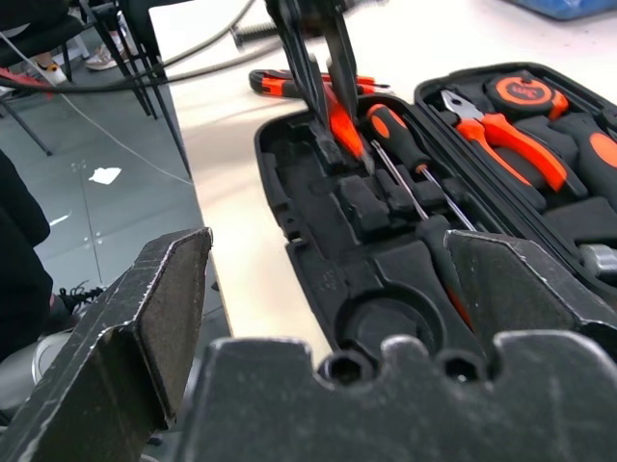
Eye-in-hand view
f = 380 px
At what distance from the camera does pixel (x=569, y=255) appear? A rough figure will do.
22 cm
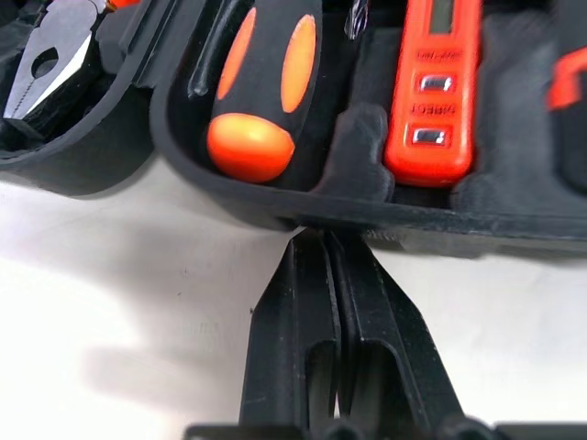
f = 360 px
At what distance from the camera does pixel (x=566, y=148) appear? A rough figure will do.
8 cm
